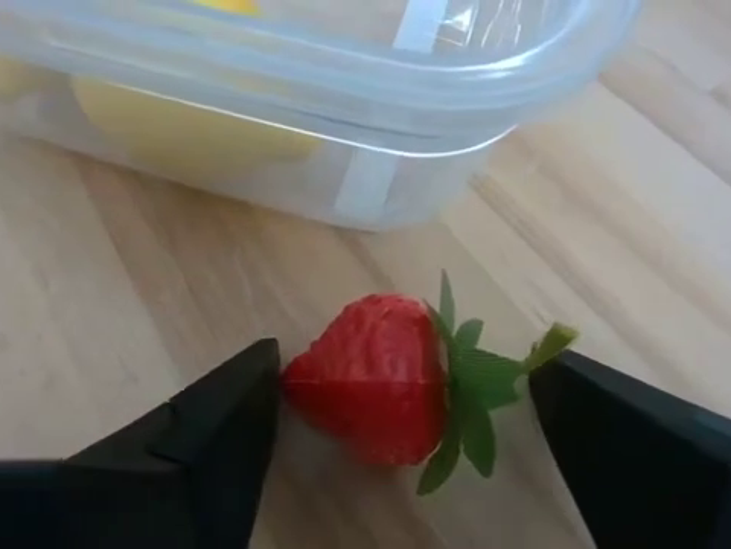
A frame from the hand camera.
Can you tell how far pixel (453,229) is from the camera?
roughly 12.7 centimeters
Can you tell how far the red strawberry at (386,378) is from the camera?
roughly 8.2 centimeters
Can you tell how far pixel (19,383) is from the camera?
roughly 10.9 centimeters
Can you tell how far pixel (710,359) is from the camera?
roughly 11.4 centimeters
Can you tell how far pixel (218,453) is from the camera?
roughly 6.8 centimeters
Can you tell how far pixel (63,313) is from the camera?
roughly 11.6 centimeters
